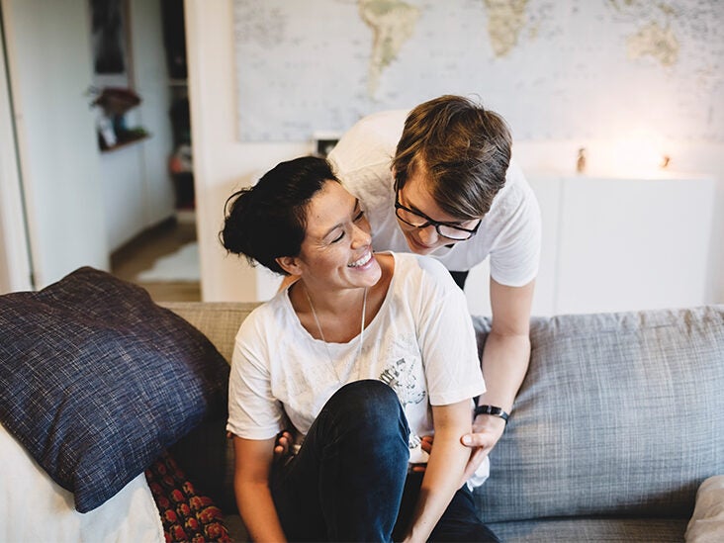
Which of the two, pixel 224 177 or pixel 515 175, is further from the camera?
pixel 224 177

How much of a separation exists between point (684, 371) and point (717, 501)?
0.27 m

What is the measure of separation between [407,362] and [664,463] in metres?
0.57

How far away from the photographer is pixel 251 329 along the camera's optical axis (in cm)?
146

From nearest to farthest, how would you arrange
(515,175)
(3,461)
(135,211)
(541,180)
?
(3,461) → (515,175) → (541,180) → (135,211)

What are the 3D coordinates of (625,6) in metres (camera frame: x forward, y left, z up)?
(3.33, -1.12, 1.13)

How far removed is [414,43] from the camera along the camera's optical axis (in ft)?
11.0

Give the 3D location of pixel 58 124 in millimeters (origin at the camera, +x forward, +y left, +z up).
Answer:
(3771, 1462, 711)

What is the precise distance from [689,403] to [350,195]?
0.80m

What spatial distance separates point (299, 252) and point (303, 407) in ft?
0.95

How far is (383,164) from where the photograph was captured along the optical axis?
5.11 feet

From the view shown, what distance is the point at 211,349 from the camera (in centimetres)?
163

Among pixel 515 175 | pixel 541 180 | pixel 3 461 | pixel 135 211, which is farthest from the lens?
pixel 135 211

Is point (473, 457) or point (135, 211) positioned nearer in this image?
point (473, 457)

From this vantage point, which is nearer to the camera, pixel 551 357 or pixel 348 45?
pixel 551 357

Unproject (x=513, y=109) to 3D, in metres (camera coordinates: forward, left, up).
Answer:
(3.43, -0.67, 0.71)

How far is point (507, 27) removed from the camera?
132 inches

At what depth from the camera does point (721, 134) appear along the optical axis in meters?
3.47

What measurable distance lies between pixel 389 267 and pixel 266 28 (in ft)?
7.09

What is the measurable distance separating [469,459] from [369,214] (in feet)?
1.71

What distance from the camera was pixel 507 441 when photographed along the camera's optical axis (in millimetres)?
1572

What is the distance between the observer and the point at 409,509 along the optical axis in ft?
4.63

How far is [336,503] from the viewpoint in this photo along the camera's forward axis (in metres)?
1.25
